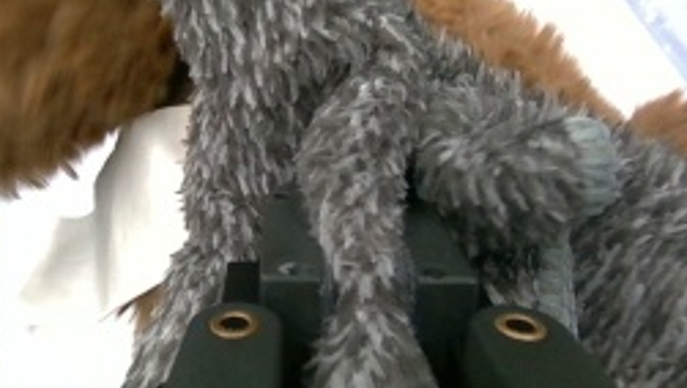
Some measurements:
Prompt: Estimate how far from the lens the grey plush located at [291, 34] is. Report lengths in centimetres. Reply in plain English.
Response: Looks like 9.6cm.

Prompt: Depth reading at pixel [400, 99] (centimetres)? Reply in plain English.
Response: Pixel [400, 99] sits about 9.4cm away.

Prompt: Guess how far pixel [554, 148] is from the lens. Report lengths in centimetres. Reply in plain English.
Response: It's about 8.8cm away.

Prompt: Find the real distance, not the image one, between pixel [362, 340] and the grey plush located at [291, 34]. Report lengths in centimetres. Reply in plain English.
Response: ~5.1cm

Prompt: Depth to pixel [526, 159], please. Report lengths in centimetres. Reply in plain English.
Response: 8.7cm from the camera.

